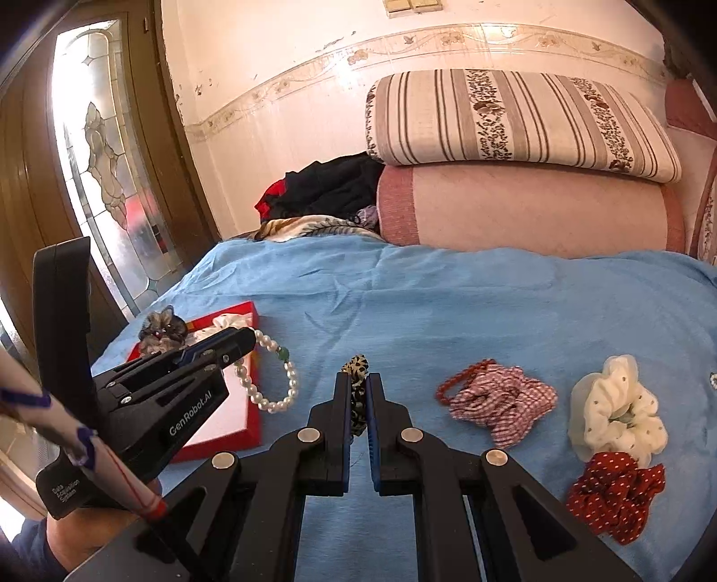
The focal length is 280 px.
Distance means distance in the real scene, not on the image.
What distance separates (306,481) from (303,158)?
1019mm

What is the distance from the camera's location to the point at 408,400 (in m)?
0.26

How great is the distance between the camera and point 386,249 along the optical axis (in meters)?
0.57

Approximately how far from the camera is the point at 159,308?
1.895ft

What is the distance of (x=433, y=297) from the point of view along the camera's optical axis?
1.229 ft

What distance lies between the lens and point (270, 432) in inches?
10.05

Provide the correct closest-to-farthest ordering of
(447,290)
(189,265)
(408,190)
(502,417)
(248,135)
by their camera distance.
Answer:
(502,417) < (447,290) < (408,190) < (248,135) < (189,265)

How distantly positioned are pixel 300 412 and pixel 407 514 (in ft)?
0.50

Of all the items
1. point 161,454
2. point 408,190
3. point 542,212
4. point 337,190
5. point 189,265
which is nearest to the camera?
point 161,454

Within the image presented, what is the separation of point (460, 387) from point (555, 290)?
0.23m

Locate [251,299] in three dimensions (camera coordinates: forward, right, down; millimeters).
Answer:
(496, -194, -20)

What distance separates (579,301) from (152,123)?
1.47m

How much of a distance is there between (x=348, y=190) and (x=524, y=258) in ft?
1.56

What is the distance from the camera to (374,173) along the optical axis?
65.6cm

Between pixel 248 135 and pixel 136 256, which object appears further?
pixel 248 135

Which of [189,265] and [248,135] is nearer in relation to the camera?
[248,135]

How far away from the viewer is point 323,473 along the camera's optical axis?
0.207ft

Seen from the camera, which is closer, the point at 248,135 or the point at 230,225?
the point at 248,135

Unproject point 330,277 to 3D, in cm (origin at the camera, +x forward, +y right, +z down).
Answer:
(50.7, -4.4, -5.9)

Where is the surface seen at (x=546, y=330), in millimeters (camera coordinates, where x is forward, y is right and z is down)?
(277, 236, 26)

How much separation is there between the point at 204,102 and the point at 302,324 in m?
1.21

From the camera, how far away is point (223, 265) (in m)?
0.67

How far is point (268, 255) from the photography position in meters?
0.62
